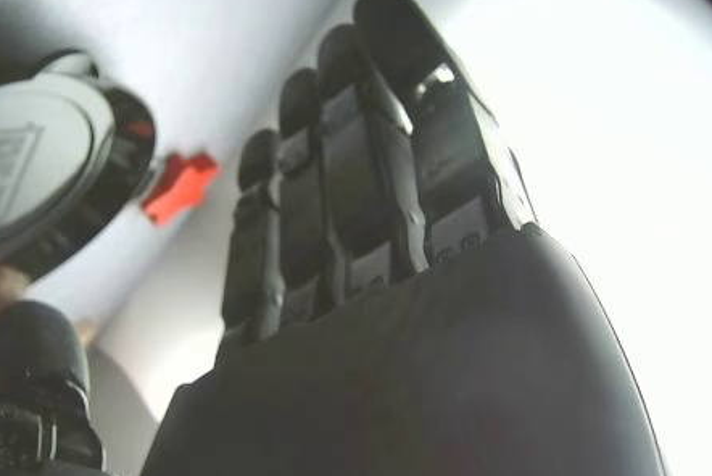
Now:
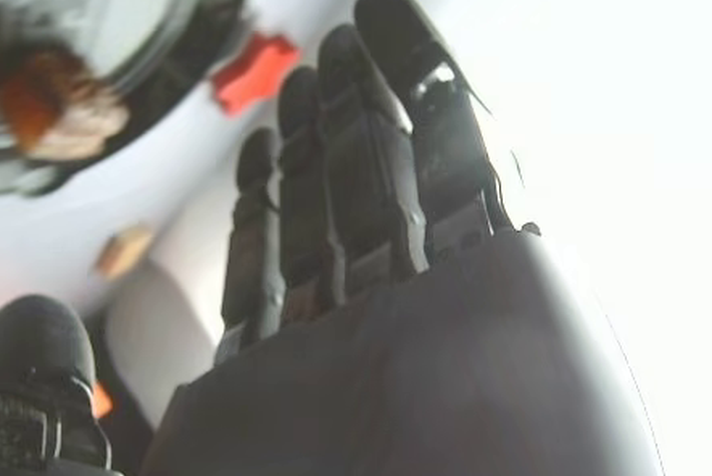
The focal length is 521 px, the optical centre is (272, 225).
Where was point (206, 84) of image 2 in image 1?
[134, 204]
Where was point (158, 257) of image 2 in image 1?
[104, 346]
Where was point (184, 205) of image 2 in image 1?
[125, 300]
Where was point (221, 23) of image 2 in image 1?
[138, 167]
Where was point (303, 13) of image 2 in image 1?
[223, 142]
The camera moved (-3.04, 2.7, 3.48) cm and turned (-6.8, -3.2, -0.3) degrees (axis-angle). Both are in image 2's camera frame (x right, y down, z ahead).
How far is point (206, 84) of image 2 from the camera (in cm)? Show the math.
Match in image 1: (134, 204)
Lens distortion: small
Corrected for the turn = (134, 204) rotated by (6.8, 3.2, 0.3) degrees = (164, 141)
Disparity in y = 141 - 84 = 57 px
Pixels from centre = 141 - 225 = -84 px
Depth = (focal length × move down - pixels from centre × move ahead) / disparity = (521 × 2.7 - (-84) × 3.48) / 57 = (1406.7 - (-292.32)) / 57 = 1699.02 / 57 = 29.8 cm
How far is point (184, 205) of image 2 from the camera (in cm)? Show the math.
Match in image 1: (125, 300)
Lens distortion: small
Corrected for the turn = (125, 300) rotated by (6.8, 3.2, 0.3) degrees = (157, 236)
Disparity in y = 236 - 205 = 31 px
Pixels from centre = 236 - 225 = 11 px
Depth = (focal length × move down - pixels from centre × move ahead) / disparity = (521 × 2.7 - 11 × 3.48) / 31 = (1406.7 - 38.28) / 31 = 1368.42 / 31 = 44.1 cm
